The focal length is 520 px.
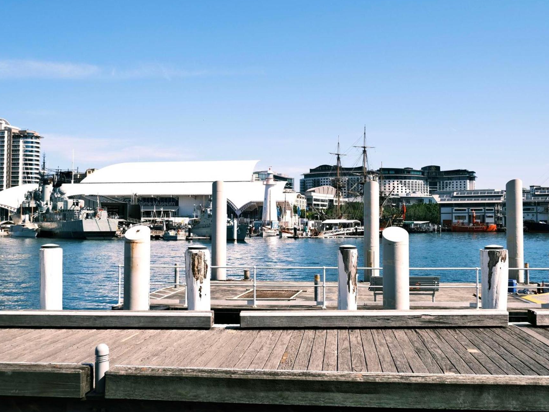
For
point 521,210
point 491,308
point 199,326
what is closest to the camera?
point 199,326

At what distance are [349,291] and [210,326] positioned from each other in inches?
137

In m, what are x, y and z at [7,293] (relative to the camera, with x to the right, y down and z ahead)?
(-17.76, 5.85, 35.30)

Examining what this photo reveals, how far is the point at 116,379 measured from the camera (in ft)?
22.8

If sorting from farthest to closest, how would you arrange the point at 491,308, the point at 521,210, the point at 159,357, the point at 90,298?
the point at 90,298 > the point at 521,210 > the point at 491,308 > the point at 159,357

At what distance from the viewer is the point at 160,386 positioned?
22.7 feet

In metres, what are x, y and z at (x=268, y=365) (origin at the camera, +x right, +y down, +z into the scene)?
(-0.08, 2.23, 7.31)

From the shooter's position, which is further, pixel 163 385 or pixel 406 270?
pixel 406 270

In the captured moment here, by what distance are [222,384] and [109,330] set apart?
3740 mm

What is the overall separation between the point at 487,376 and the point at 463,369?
53 cm

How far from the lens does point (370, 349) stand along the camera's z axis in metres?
8.08

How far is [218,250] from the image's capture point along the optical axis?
20.9 m

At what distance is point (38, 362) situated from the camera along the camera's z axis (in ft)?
25.2

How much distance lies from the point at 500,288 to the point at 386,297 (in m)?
2.46

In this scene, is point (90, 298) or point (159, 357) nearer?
point (159, 357)

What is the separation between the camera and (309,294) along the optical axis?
17371 mm

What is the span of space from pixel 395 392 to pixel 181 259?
61875 mm

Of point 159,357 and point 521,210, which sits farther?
point 521,210

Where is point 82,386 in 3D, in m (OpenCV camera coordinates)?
(-2.56, 2.40, 7.05)

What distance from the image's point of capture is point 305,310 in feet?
32.7

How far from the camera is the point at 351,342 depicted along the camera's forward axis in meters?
8.54

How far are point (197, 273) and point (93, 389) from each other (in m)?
4.21

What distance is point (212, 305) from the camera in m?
14.4
